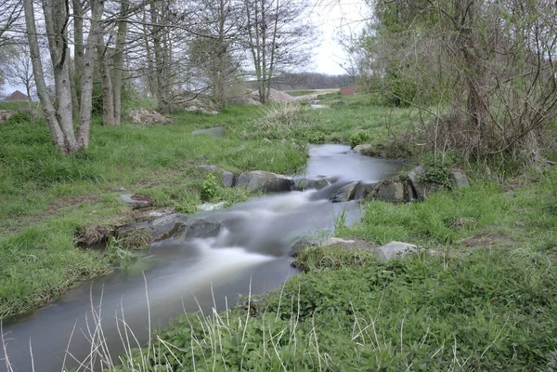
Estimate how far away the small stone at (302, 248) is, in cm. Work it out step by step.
Edges: (290, 255), (313, 241)
Real size ~ 41.1 cm
Size in the image = sqrt((313 - 290)**2 + (255 - 241)**2) = 27 px
Focal length ~ 420 px
Distance = focal length * real size / size in the image = 420 * 41.1 / 27 = 639.3 cm
